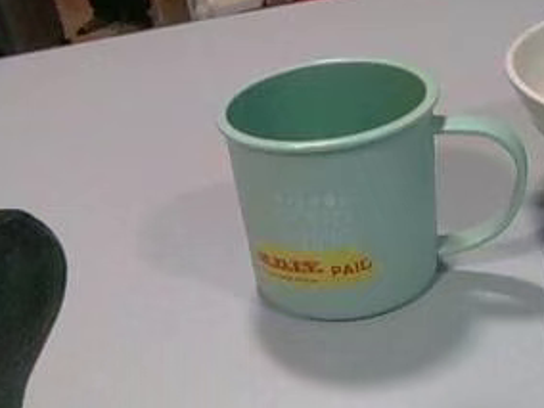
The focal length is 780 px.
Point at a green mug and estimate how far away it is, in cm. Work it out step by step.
Position in the image: (355, 184)
Endpoints: (242, 212), (522, 147)
Size in pixels = sqrt((522 - 242)^2 + (212 - 147)^2) = 287 px
Physical size ≈ 10.3 cm
Distance = focal length * physical size / size in pixels = 780 * 10.3 / 287 = 28.0 cm
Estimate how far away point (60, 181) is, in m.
0.448
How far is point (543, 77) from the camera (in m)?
0.348
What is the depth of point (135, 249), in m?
0.367
